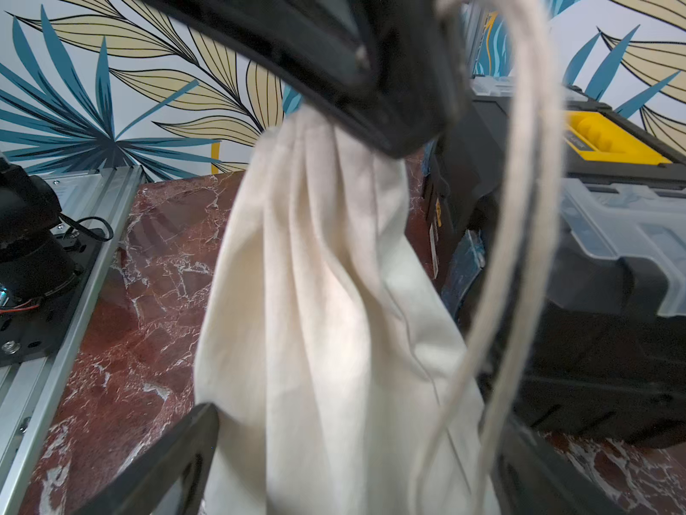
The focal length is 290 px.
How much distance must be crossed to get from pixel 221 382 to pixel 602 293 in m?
0.18

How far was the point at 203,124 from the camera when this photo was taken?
0.59 m

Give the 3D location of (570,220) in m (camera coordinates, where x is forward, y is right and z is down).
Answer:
(0.174, 0.140, -0.021)

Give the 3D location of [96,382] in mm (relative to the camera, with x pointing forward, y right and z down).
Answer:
(294, -246, 116)

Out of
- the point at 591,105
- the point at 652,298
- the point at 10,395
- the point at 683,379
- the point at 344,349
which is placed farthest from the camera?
the point at 591,105

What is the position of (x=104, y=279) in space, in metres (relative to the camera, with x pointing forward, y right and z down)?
(0.391, -0.317, 0.027)

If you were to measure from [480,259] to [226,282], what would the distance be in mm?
188

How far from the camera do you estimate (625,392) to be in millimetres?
174

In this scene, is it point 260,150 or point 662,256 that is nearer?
point 260,150

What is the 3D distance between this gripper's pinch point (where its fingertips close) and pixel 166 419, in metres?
0.26

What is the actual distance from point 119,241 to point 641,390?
59.0cm

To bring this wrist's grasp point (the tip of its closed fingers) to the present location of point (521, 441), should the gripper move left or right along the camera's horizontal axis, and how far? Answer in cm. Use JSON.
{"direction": "right", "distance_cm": 4.4}

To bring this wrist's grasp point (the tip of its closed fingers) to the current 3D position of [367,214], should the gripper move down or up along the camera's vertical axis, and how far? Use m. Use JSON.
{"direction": "up", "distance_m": 0.059}

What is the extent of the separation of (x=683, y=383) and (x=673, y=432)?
0.09 m

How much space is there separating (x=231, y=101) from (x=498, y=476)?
0.66 metres

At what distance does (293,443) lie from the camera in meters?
0.08

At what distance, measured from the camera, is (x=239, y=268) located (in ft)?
0.27

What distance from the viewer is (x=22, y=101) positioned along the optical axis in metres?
0.49

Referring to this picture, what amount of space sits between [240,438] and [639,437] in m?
0.33

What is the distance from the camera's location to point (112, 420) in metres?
0.27

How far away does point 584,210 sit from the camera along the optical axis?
18.0cm

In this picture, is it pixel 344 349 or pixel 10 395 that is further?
pixel 10 395

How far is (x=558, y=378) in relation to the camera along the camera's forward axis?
0.18 metres

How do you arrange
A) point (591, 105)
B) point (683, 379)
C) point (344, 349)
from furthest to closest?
point (591, 105) > point (683, 379) > point (344, 349)

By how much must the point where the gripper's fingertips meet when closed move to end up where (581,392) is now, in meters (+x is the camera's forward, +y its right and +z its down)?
(0.082, 0.147, 0.029)

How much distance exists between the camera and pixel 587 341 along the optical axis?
161 mm

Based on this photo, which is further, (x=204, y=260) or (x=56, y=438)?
(x=204, y=260)
